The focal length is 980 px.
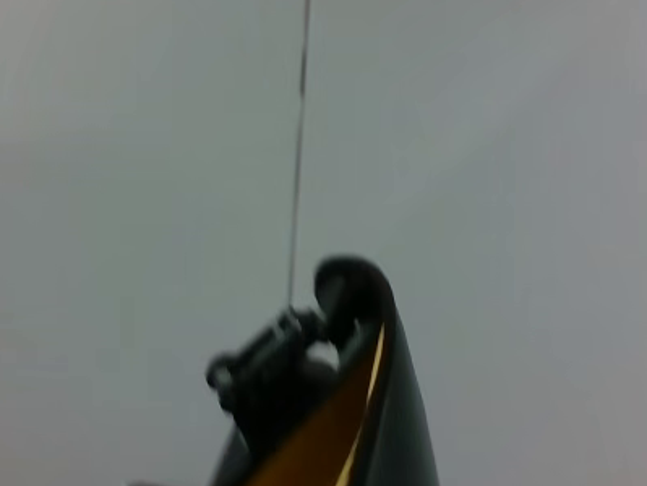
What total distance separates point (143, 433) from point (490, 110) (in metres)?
0.454

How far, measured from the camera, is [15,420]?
0.751 m

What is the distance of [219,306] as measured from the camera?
82.6 cm

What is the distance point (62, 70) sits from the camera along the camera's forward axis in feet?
2.830

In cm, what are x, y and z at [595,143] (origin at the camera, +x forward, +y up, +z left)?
(98.0, 9.7, -26.6)

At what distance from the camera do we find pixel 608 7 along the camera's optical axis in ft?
3.422

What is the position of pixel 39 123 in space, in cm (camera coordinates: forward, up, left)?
(84.0, 10.2, 24.3)

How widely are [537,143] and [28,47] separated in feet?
1.581

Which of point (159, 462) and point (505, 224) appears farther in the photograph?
point (505, 224)

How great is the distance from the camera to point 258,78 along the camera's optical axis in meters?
0.912

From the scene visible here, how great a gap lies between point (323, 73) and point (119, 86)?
192 mm

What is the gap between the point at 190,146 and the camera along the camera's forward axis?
87.0cm

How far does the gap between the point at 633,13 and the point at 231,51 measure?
43.2 centimetres

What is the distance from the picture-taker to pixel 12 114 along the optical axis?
83.6cm

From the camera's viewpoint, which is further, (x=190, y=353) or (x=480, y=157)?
(x=480, y=157)

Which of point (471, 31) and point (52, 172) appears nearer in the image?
point (52, 172)

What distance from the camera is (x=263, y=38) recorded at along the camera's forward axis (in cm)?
92.7

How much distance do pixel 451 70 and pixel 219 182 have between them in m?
0.264

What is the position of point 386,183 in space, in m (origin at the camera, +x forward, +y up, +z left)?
(0.907, 0.054, -0.058)

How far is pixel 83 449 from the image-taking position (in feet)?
2.480

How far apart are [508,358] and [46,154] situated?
0.440m
